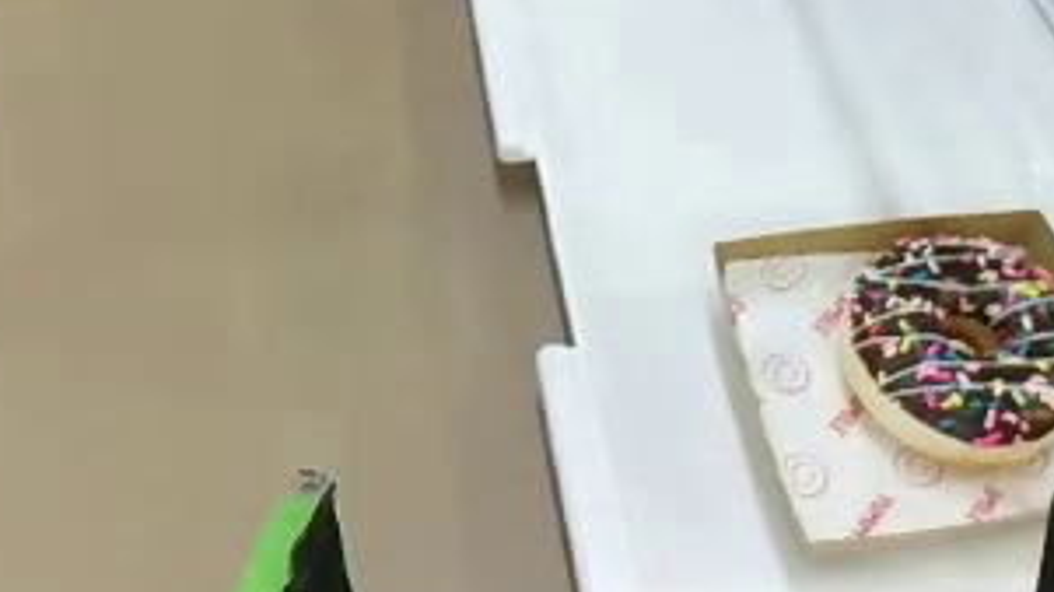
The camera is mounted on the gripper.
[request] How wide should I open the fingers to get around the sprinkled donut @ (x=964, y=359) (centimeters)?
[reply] 9.0 centimeters
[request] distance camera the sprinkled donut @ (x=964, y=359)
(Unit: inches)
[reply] 17.1 inches
